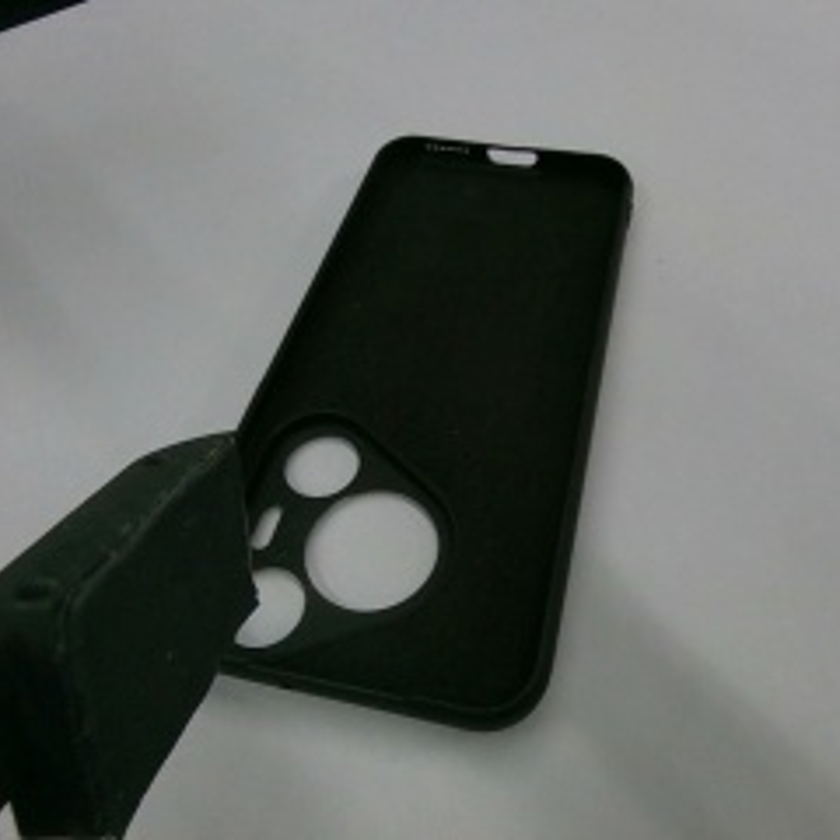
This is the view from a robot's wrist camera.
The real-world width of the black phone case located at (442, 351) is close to 8.2 cm.
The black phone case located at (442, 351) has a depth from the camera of 19.6 cm.
